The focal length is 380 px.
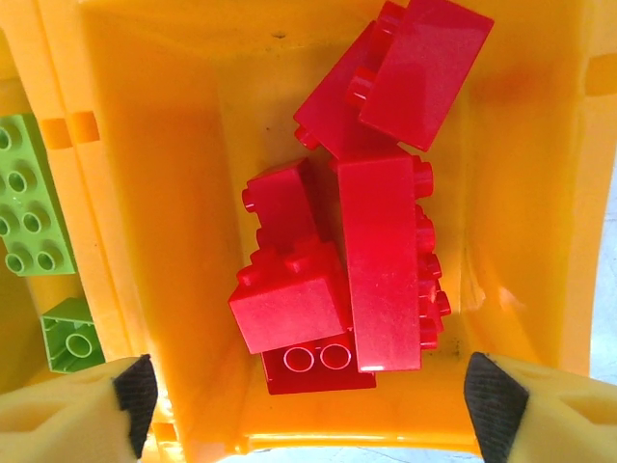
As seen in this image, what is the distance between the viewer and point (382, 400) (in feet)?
0.53

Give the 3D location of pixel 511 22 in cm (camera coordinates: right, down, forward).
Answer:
(5.5, -5.5, 9.9)

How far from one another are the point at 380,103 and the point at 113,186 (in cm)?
6.9

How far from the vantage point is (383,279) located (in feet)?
0.34

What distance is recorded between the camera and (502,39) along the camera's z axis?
0.10m

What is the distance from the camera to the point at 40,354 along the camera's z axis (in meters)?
0.20

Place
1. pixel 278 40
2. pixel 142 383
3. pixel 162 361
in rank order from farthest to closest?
pixel 278 40 → pixel 162 361 → pixel 142 383

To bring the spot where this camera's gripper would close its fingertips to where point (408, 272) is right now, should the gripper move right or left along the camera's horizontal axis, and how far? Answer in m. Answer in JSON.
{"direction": "right", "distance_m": 0.027}

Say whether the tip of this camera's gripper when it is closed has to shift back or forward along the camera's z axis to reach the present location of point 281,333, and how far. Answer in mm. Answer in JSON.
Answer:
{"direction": "forward", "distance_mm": 21}

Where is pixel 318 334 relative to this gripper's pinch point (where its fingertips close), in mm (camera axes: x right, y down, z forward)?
(3, -5, 19)

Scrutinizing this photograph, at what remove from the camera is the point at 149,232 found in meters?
0.10

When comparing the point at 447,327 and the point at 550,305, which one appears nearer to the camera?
the point at 550,305

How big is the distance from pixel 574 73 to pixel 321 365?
5.36 inches

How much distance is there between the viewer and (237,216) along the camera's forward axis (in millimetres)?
170

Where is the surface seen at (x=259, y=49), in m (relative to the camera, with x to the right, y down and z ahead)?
(-0.017, -0.070, 0.143)

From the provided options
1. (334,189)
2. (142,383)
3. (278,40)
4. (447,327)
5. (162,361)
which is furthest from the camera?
(447,327)

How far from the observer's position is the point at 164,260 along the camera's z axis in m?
0.11

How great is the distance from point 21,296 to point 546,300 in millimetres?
232

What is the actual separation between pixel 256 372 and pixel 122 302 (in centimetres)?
9.2

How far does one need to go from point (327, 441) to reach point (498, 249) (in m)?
0.10

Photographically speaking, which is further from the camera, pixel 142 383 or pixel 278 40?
pixel 278 40

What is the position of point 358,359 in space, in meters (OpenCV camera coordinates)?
(0.016, 0.038, 0.113)

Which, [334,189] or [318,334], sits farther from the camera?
[334,189]

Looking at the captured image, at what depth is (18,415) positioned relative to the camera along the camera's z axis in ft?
0.23

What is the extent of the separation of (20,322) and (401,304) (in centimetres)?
19.8

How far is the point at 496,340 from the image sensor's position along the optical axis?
0.429ft

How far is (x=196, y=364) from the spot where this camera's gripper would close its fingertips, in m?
0.05
